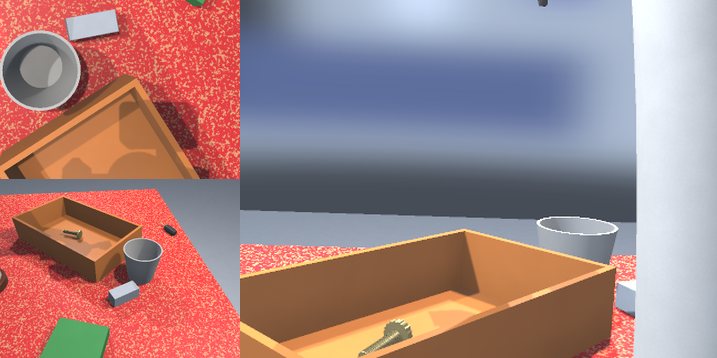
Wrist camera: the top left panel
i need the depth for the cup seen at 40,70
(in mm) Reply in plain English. 444 mm, roughly.
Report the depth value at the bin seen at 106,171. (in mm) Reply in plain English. 478 mm or so.
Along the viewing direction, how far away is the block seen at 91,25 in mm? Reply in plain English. Close to 429 mm.
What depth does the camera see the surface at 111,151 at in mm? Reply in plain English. It's about 477 mm away.
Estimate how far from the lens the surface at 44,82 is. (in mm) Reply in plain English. Somewhere near 447 mm.
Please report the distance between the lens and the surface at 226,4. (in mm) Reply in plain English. It's about 488 mm away.
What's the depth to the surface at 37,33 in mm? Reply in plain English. 366 mm, roughly.
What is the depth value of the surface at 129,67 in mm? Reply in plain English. Approximately 472 mm.
